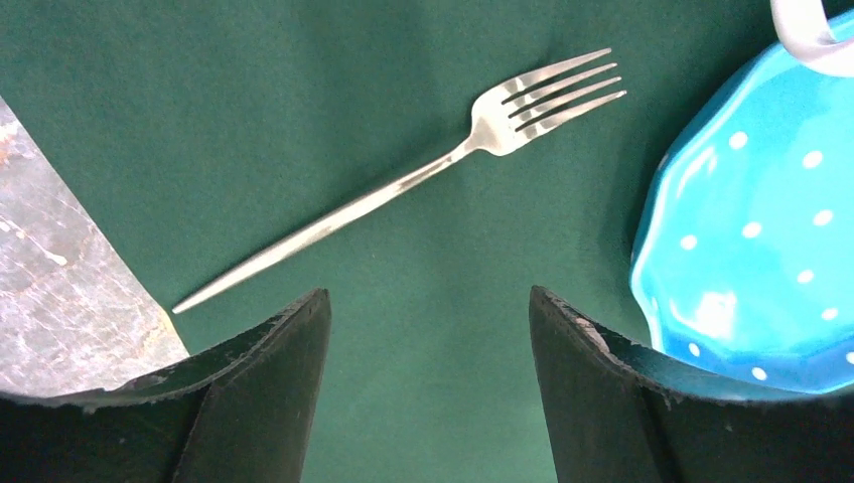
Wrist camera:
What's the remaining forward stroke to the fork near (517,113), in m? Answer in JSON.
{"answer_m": 0.074}
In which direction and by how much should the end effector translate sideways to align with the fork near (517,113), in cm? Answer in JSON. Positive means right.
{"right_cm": 3.7}
